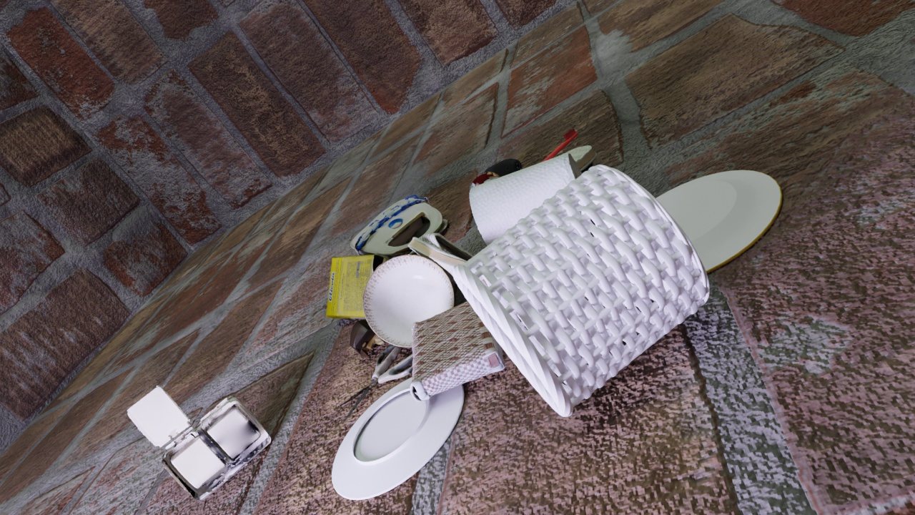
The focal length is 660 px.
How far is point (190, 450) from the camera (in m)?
1.00
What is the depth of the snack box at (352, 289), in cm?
124.2
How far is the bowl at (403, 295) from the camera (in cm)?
103.5
